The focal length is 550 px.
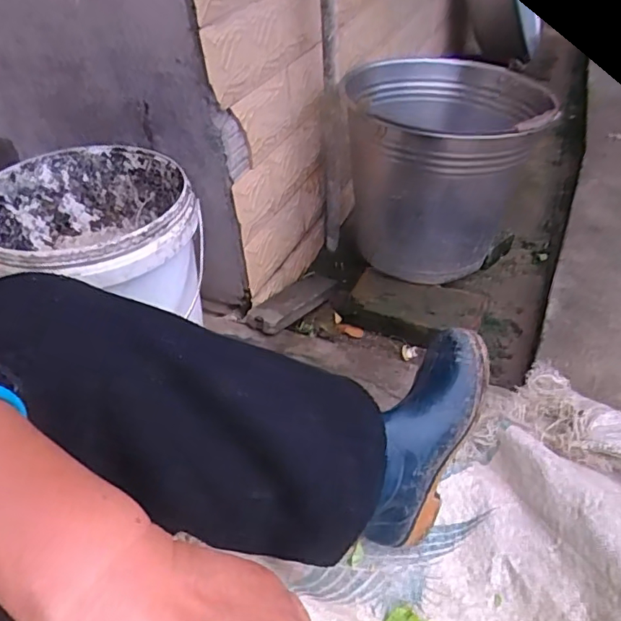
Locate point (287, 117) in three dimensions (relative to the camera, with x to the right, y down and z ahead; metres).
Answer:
(-0.034, -0.277, 0.782)

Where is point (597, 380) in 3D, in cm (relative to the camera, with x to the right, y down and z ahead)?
(37.5, 9.2, 71.4)

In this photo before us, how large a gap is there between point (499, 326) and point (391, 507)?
41.4 cm

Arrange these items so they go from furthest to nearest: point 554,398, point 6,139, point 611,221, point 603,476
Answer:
point 6,139, point 611,221, point 554,398, point 603,476

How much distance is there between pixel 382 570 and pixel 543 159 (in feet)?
2.87

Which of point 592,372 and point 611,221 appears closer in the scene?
point 592,372

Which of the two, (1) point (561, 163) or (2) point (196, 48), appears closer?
(2) point (196, 48)

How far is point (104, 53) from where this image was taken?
2.148 ft

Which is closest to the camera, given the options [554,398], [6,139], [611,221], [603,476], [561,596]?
[561,596]

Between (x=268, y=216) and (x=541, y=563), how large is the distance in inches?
22.12

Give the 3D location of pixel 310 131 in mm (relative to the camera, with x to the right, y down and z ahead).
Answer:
(-1, -284, 865)

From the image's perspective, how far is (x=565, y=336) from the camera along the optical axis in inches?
29.82

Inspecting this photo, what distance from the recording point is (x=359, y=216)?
95.8cm

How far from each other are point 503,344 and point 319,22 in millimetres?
532

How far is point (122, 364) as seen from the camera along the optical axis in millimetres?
318

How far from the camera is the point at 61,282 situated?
320mm

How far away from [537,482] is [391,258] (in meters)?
0.43

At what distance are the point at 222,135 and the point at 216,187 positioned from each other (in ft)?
0.24

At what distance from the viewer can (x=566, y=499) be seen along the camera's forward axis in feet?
1.81

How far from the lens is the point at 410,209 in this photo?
0.79 metres

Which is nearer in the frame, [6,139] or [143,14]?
[143,14]

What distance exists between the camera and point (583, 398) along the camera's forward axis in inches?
25.64

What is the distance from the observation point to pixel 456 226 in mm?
789
